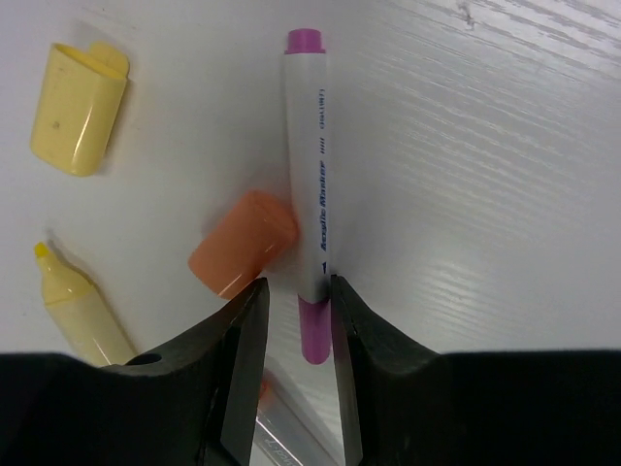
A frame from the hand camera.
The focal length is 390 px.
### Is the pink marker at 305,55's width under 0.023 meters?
Yes

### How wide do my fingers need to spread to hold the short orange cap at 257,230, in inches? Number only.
0.9

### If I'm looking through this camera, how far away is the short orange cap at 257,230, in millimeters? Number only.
132

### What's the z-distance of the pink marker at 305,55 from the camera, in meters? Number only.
0.119

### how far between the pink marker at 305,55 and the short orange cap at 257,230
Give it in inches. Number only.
2.3

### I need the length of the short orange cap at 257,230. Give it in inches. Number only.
1.6

